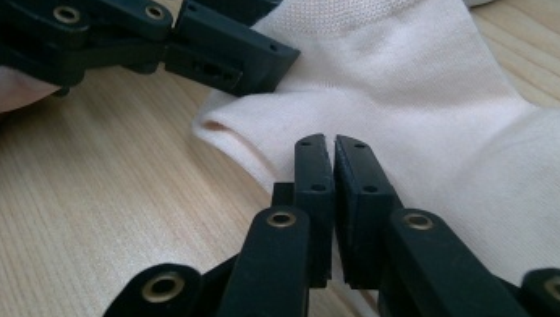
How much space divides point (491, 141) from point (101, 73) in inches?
6.21

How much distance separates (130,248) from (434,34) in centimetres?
11.3

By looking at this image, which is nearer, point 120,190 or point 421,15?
point 421,15

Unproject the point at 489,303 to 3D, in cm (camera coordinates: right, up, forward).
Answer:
(2.9, -2.0, 4.7)

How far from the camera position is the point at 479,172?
87 millimetres

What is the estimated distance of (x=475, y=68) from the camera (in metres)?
0.092

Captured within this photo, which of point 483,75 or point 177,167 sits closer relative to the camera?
point 483,75

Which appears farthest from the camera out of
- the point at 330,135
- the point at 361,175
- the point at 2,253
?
the point at 2,253

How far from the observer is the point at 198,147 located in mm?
132

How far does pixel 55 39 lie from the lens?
0.081 m

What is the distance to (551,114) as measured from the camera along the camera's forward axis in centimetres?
9.2

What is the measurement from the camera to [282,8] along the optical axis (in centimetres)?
10.9

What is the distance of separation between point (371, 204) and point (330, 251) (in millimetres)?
13

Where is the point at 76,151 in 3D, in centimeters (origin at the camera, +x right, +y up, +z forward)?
(-7.9, 0.3, 14.2)

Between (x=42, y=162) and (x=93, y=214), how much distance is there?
0.119 feet

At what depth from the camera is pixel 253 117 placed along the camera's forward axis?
4.12 inches

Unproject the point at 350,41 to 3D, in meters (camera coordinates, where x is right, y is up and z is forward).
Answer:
(0.021, 0.034, 0.101)

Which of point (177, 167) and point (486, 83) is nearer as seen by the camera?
point (486, 83)

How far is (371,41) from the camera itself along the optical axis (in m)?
0.100

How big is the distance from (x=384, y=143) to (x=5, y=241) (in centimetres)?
13.2

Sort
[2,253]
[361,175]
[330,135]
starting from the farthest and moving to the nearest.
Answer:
[2,253]
[330,135]
[361,175]

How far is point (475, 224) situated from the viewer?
82 mm
